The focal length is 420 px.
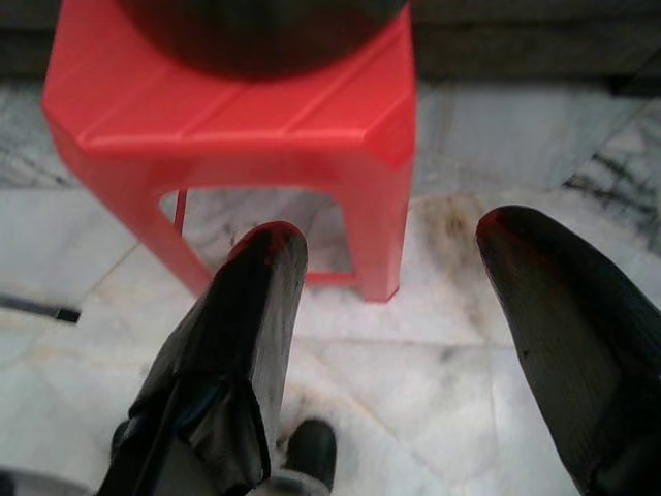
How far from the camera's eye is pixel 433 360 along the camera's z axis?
649mm

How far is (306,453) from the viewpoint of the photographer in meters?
0.56

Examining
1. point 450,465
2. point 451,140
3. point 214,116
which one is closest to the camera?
point 214,116

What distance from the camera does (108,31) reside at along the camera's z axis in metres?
0.29

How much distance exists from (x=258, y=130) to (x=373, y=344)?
468 millimetres

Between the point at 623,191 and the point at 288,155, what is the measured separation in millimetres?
697

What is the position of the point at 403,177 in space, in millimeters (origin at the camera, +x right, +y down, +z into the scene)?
(57, -49, 336)

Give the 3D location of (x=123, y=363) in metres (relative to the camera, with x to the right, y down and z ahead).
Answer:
(-0.336, 0.200, 0.668)

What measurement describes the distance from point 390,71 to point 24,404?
0.75 meters

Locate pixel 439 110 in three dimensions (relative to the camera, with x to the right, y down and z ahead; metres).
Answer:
(0.200, -0.240, 0.782)

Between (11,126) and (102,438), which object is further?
(11,126)

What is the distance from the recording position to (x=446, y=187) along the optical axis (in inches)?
28.66

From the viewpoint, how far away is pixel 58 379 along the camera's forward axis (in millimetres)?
664

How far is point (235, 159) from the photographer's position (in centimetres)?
29.3

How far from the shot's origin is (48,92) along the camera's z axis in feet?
0.93

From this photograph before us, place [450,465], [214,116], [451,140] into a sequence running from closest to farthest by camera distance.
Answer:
[214,116] < [450,465] < [451,140]

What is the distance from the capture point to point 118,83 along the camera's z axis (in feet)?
0.93

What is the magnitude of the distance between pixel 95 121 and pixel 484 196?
0.61 metres

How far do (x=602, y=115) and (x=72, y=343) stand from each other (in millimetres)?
1024

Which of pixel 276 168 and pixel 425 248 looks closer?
pixel 276 168

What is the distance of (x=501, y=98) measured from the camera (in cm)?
79.8

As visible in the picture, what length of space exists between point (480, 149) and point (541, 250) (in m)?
0.73

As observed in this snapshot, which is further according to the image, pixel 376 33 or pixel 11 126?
pixel 11 126
